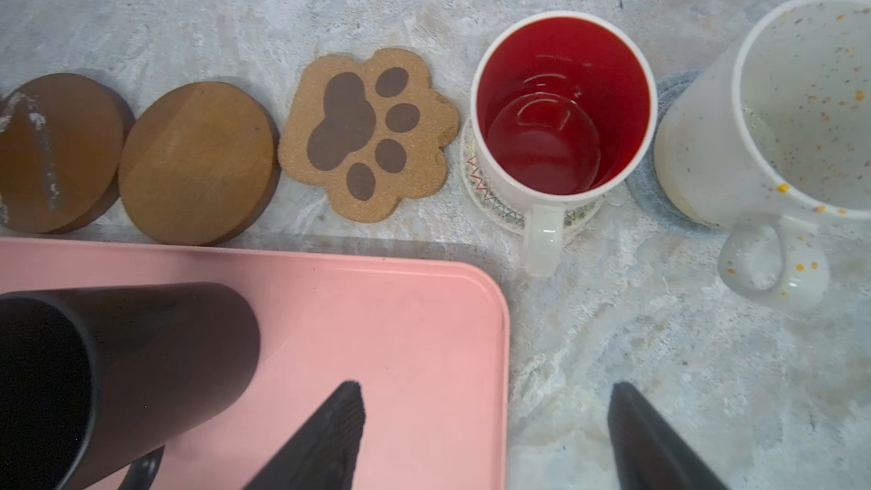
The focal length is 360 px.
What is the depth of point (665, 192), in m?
0.22
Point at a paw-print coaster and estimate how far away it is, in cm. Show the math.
Location: (371, 126)
Edges: (344, 217), (398, 49)
Size in pixels = √((398 - 344)² + (217 - 49)²) = 176 px
Physical size ≈ 11.7 cm
Distance from the camera = focal length · physical size / size in pixels = 360 · 11.7 / 176 = 23.9 cm
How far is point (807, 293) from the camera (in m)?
0.14
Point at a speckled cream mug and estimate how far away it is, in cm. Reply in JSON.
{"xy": [814, 131], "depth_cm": 20.1}
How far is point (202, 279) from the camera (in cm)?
24.1
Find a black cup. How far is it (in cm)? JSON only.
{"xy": [122, 365], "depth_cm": 14.7}
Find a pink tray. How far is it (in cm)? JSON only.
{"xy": [400, 324], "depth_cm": 23.1}
